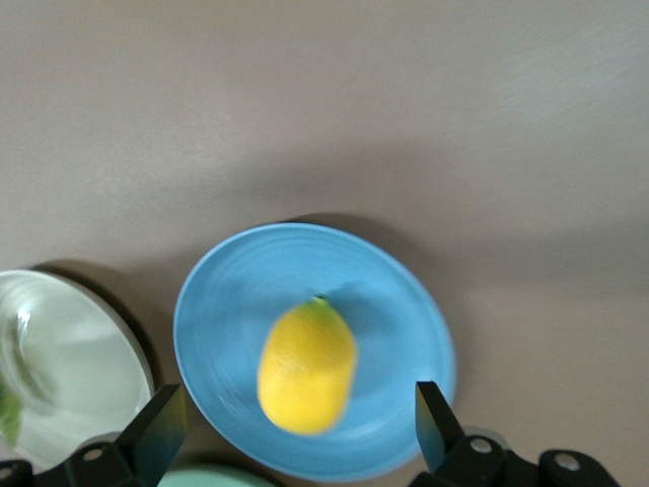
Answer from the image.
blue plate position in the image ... 406,316
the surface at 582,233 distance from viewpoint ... 9.2 inches.
